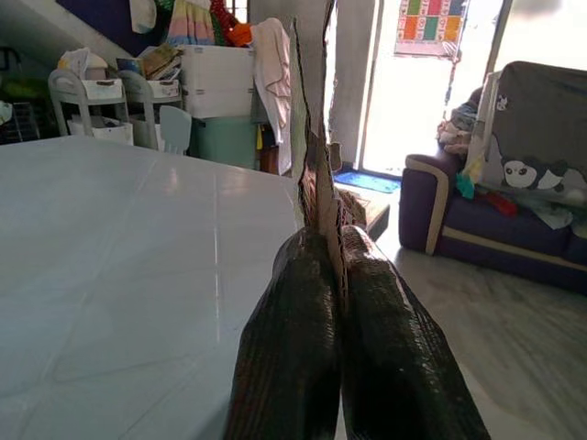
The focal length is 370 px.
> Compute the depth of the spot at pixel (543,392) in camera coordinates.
111.4 centimetres
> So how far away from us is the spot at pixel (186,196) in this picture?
54.0 centimetres
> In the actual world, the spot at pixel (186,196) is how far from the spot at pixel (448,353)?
51.5 centimetres
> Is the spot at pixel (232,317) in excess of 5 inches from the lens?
yes
